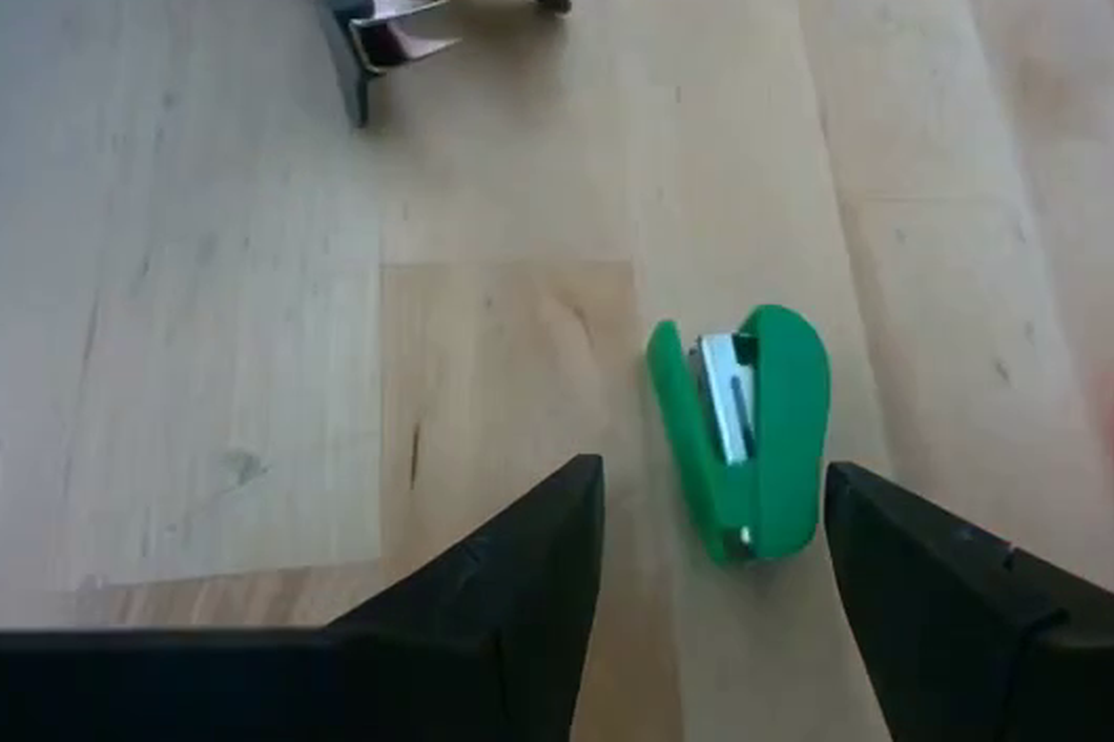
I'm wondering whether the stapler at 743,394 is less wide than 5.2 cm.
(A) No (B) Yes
(B)
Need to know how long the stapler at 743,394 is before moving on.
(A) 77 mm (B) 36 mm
(B)
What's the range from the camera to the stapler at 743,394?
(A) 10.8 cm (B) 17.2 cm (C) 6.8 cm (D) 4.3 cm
(A)
